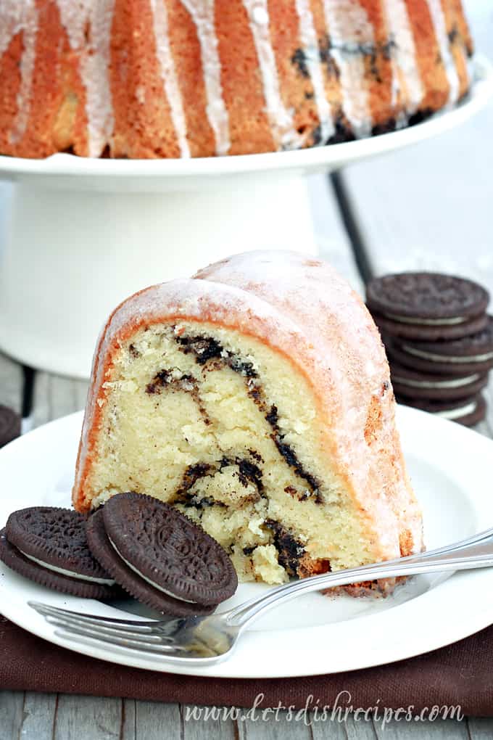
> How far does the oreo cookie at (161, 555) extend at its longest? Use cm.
4.4
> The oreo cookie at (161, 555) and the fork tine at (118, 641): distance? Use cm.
3.1
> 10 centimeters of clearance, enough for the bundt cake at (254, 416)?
Yes
